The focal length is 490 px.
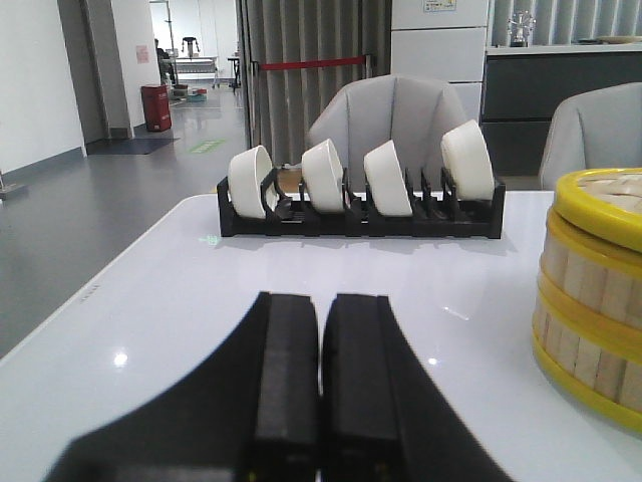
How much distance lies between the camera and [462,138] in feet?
2.24

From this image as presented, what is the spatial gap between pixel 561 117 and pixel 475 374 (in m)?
0.80

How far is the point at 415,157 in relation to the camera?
4.971ft

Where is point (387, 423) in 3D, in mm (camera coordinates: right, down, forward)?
(10, 32, 77)

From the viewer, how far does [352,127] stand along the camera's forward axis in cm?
156.3

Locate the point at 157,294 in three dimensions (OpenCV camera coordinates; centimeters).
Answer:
(-18.8, 8.7, 56.7)

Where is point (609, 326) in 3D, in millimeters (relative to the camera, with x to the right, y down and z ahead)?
(201, 75, 346)

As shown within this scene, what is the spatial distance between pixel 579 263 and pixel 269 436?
348mm

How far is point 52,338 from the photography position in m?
0.49

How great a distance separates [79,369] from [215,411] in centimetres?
43.0

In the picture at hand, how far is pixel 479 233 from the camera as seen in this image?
69.0 cm

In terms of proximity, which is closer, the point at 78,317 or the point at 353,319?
the point at 353,319

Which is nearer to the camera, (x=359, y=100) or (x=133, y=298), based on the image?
(x=133, y=298)

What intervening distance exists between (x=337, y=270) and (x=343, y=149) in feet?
3.24

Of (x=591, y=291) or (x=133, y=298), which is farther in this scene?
(x=133, y=298)

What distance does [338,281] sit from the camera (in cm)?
58.4

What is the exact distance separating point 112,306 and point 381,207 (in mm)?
367

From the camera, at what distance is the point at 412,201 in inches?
29.98

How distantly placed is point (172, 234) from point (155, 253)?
71mm

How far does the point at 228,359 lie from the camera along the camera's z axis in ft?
0.29

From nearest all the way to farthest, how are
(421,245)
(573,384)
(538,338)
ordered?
1. (573,384)
2. (538,338)
3. (421,245)

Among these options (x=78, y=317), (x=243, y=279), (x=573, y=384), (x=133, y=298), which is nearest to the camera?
(x=573, y=384)

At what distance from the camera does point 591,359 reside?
365mm
